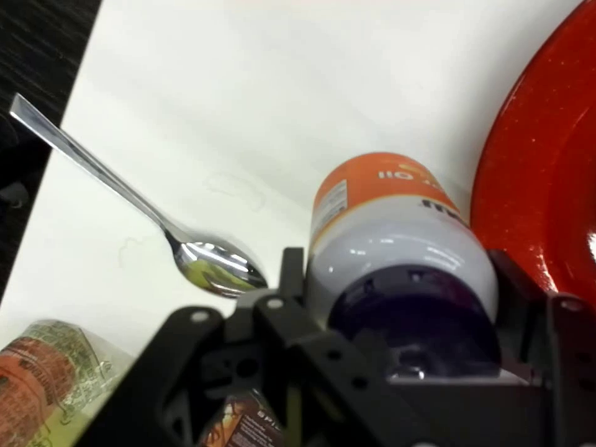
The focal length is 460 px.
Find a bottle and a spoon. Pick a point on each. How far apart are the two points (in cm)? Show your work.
Bottle: at (403, 290), depth ≈ 11.8 cm
Spoon: at (215, 269), depth ≈ 30.2 cm
Difference across the image ≈ 8.8 cm
Depth difference = 30.2 - 11.8 = 18.4 cm
Distance = sqrt(difference across the image^2 + depth difference^2) = sqrt(8.8^2 + 18.4^2) = 20.4 cm
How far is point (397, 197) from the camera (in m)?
0.15
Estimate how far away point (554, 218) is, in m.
0.22
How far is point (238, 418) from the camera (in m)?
0.31
